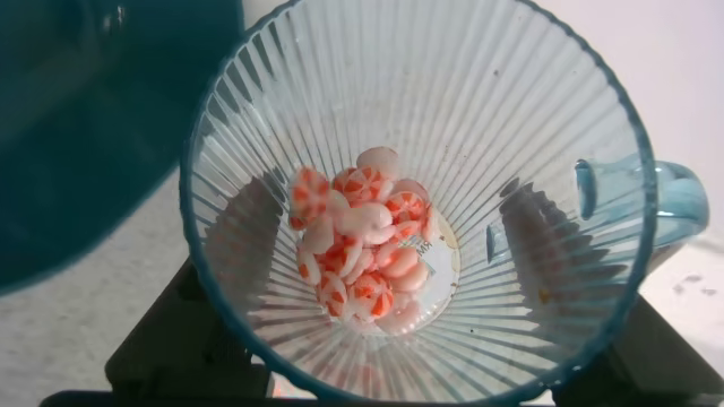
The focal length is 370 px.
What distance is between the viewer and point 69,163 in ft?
0.60

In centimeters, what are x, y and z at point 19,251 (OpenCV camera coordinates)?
(-14.2, 1.8, 15.2)

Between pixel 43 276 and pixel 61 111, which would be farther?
pixel 61 111

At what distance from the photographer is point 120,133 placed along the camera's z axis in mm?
197

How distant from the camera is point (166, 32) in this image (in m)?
0.21

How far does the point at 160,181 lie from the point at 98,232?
1.47 inches

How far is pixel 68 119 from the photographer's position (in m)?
0.19

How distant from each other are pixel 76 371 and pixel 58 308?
0.224ft

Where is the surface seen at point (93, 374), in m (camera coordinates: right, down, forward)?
(-0.226, 0.142, 0.308)

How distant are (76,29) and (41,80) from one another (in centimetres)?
3.5

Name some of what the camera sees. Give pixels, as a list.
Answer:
- solid [361, 249]

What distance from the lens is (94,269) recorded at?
276 mm

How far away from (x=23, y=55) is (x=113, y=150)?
0.07m

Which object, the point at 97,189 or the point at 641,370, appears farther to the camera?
the point at 97,189

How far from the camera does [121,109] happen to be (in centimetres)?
20.2

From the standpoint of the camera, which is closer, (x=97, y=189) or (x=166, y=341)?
(x=166, y=341)

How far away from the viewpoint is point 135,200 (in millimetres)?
183

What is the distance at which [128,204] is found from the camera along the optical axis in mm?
181
